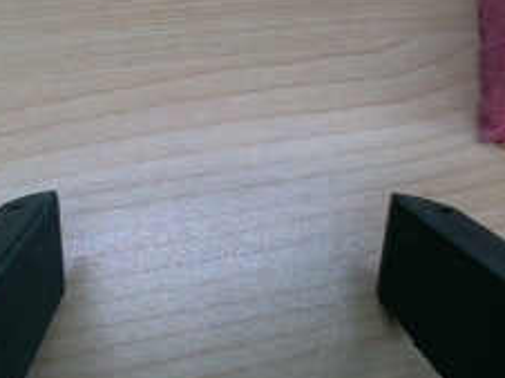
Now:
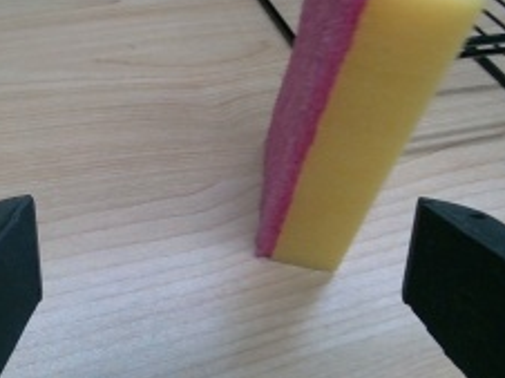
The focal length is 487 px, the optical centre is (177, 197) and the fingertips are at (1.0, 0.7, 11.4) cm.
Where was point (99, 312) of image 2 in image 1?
[255, 203]
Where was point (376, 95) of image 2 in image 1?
out of view
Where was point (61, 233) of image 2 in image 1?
[195, 94]
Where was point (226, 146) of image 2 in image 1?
out of view
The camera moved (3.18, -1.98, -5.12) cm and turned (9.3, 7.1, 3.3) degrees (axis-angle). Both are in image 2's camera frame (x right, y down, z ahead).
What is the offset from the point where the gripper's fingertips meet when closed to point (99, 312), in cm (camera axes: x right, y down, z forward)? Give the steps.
Same point in image 1: (255, 203)
Lens distortion: small
Without the rotation = (255, 203) rotated by (-9.3, -7.1, -3.3) degrees = (197, 280)
Parallax in x = 197 - 99 = 98 px
Pixels from centre = 197 - 177 = 20 px
Depth = (focal length * move right - pixels from centre * move ahead) / parallax = (487 * 3.18 - 20 * (-5.12)) / 98 = (1548.66 - (-102.4)) / 98 = 1651.06 / 98 = 16.8 cm
Right of the camera = (x - centre x) * depth / focal length = (99 - 177) * 16.8 / 487 = -2.7 cm
Down from the camera = (y - centre y) * depth / focal length = (312 - 197) * 16.8 / 487 = 4.0 cm
From the fingertips = (right, down, depth) - fingertips = (-2.7, 4.0, 16.8) - (1.0, 0.7, 11.4) = (-3.7, 3.3, 5.4) cm
Between the fingers? no
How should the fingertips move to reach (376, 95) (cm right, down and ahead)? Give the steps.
Same point in image 1: out of view, so can't triangulate
Depth: about 12.1 cm
Right of the camera = (x - centre x) * depth / focal length = (376 - 177) * 12.1 / 487 = 4.9 cm
Down from the camera = (y - centre y) * depth / focal length = (95 - 197) * 12.1 / 487 = -2.5 cm
From the fingertips = (right, down, depth) - fingertips = (4.9, -2.5, 12.1) - (1.0, 0.7, 11.4) = (3.9, -3.2, 0.7) cm
Between the fingers? no
